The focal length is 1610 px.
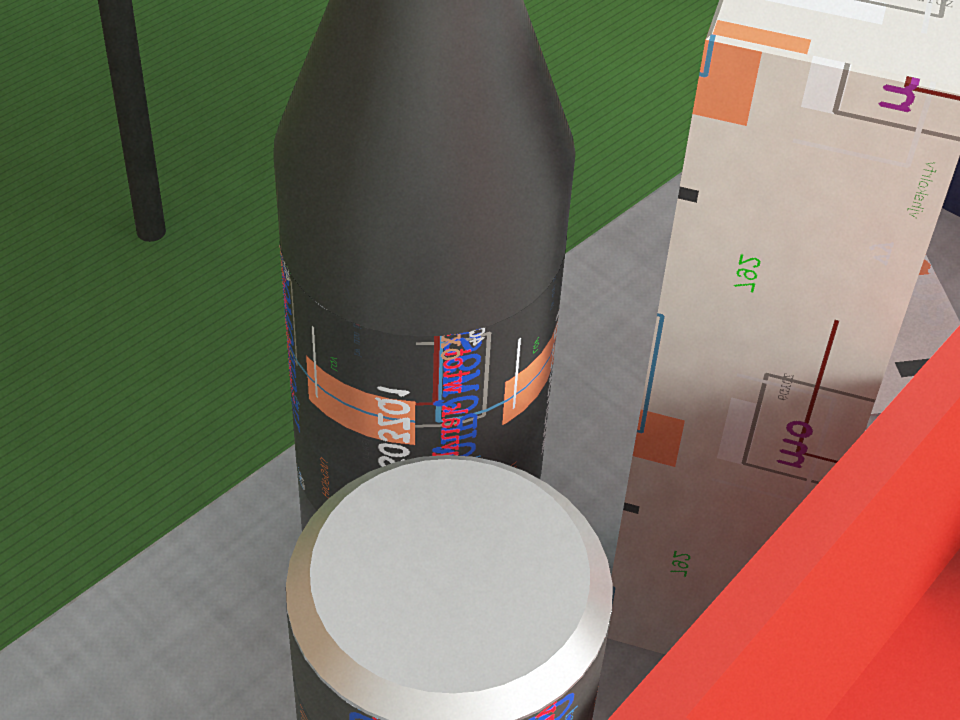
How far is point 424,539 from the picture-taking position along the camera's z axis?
0.263 metres

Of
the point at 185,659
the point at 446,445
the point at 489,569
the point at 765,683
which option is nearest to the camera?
the point at 489,569

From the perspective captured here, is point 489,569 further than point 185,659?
No

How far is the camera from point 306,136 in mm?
302

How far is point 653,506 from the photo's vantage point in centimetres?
36.3

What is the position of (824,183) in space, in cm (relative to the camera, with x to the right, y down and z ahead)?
(6.0, -3.1, 28.3)

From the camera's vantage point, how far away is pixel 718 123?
0.919 ft

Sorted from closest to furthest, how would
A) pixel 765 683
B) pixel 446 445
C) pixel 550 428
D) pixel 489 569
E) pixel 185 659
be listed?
pixel 489 569 → pixel 765 683 → pixel 446 445 → pixel 185 659 → pixel 550 428

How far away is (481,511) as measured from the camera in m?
0.267

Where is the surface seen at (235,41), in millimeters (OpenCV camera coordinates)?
(-266, -347, 1756)

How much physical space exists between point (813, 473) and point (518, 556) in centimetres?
10.1

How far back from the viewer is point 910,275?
0.958ft

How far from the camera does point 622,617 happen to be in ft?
1.306

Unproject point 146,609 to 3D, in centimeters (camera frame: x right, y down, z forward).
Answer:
(-8.4, 6.3, 40.8)

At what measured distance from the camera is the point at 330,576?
0.257m

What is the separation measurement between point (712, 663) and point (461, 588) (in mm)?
44

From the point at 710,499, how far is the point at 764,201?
0.289 feet

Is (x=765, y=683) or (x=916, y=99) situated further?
(x=765, y=683)

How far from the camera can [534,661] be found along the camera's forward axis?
24.8 cm

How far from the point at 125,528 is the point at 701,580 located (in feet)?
3.315

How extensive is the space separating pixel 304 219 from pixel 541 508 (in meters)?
0.079

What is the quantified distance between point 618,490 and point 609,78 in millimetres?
1347

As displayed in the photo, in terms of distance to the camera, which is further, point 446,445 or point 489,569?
point 446,445
